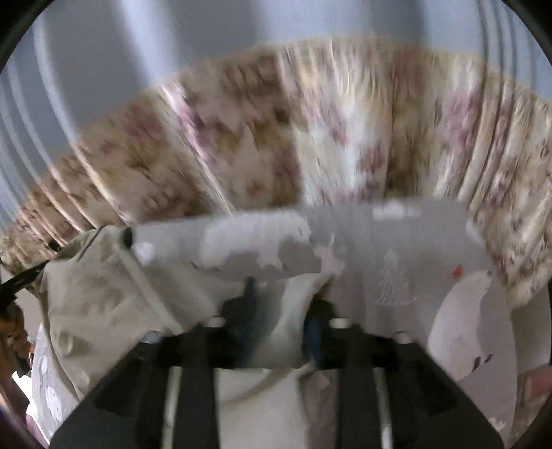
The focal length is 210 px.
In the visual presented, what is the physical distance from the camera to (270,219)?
1.091ft

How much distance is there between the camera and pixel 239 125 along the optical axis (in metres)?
0.316

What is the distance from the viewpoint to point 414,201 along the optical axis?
0.290 m

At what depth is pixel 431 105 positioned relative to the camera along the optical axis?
0.252 meters

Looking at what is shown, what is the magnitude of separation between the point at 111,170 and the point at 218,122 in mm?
253

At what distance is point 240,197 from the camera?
0.408m

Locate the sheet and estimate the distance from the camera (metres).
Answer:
(431,286), 0.197 metres

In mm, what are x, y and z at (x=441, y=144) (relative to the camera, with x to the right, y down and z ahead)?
(283, -141, 261)

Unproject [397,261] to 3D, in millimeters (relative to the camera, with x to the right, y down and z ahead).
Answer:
(152, 44, 232)

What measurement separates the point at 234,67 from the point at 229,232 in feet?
0.862

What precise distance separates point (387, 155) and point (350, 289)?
217 mm

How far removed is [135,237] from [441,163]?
616mm

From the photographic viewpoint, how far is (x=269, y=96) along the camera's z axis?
0.313 metres

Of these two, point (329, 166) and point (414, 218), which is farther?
point (329, 166)

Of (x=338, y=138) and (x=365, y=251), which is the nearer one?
(x=365, y=251)

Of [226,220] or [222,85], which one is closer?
[222,85]

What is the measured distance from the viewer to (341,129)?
11.34 inches

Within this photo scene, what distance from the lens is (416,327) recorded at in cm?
17.3

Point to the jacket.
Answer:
[286, 332]
